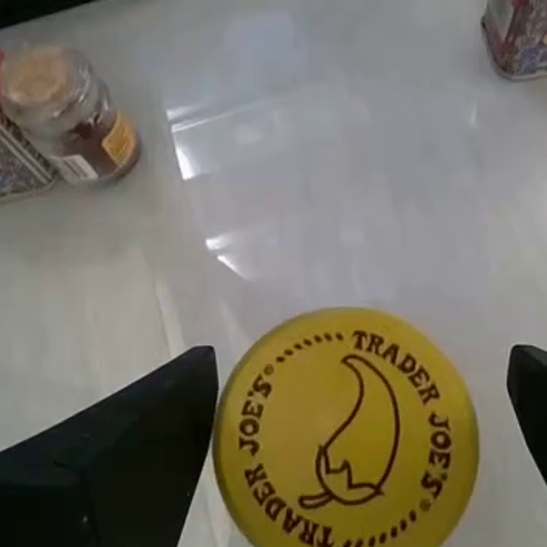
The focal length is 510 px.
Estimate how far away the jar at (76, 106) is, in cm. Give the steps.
True span ~ 4.0 cm
Opposite edges: (34, 144), (103, 83)
Apparent span = sqrt((103 - 34)**2 + (144 - 83)**2) = 92 px
Distance from the camera = focal length * true span / apparent span = 510 * 4.0 / 92 = 22.2 cm
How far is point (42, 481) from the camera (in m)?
0.053
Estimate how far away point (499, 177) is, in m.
0.235
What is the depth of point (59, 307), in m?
0.230
